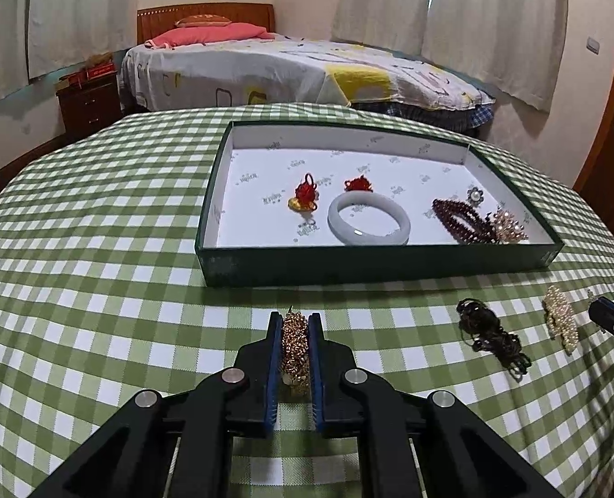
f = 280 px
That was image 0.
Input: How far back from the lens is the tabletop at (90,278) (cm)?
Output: 16.0 cm.
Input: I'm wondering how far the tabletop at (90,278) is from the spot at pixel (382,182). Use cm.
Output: 28.2 cm.
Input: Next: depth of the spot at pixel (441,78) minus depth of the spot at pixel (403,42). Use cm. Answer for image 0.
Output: -34.4 cm.
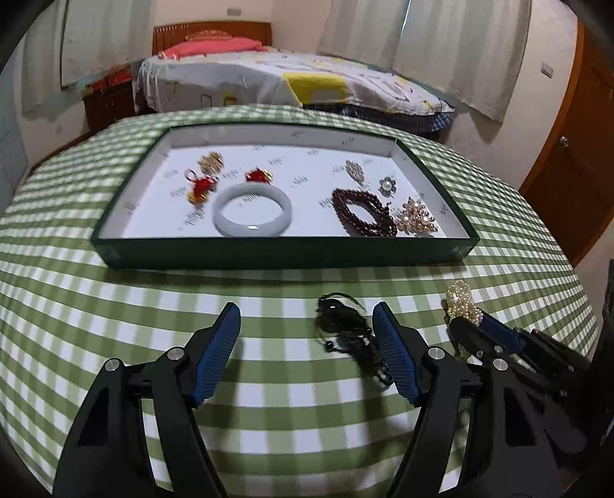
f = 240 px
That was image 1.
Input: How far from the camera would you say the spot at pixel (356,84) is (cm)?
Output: 59.5 cm.
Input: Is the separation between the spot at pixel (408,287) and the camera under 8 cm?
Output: No.
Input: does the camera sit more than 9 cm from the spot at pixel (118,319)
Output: Yes.
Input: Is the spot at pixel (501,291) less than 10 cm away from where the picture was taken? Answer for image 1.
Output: No.
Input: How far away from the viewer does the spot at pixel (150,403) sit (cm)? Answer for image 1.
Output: 9.1 cm.
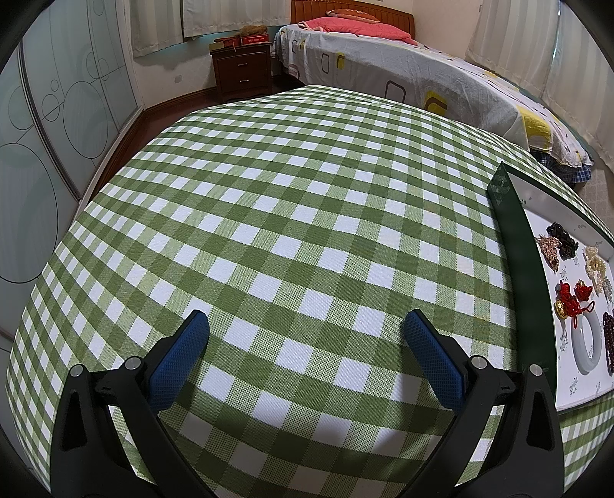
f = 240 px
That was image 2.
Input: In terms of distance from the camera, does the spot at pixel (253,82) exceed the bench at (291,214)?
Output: Yes.
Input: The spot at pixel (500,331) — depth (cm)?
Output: 10.5 cm.
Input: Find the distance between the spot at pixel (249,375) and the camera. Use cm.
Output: 9.8 cm.
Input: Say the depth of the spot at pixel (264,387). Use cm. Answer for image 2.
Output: 9.4 cm.
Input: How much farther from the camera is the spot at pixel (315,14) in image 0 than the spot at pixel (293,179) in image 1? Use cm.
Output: 158.9 cm.
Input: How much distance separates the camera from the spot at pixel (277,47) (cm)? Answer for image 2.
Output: 145.5 cm.
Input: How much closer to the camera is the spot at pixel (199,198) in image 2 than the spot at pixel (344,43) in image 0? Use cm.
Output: 154.9 cm.
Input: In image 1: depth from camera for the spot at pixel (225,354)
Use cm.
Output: 9.1 cm.
